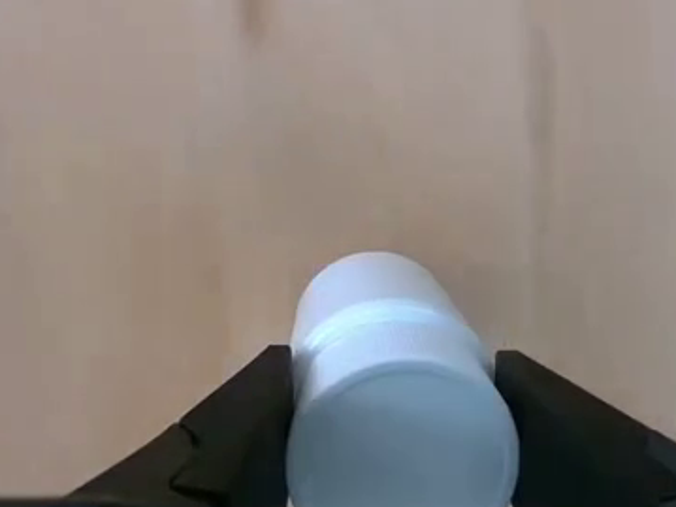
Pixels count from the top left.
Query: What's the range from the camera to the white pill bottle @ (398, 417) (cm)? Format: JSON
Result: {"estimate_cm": 9.2}
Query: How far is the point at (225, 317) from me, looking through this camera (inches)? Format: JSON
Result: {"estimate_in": 7.1}
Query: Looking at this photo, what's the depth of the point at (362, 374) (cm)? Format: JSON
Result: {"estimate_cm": 9.1}
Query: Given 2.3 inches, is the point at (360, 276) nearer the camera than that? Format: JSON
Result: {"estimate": false}
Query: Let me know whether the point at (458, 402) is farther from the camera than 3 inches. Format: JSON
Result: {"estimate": true}
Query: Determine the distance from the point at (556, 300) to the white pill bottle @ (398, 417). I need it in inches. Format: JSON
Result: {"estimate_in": 4.8}
